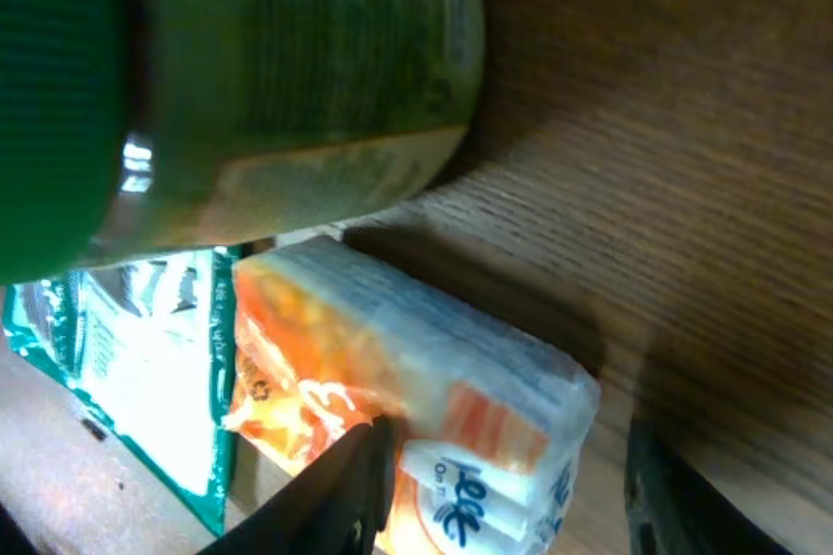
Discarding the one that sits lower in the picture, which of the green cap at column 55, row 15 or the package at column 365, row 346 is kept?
the green cap

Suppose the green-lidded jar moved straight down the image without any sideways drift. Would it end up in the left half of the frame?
yes

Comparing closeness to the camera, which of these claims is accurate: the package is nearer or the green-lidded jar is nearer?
the green-lidded jar is nearer

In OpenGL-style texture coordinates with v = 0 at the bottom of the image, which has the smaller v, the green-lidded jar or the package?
the package

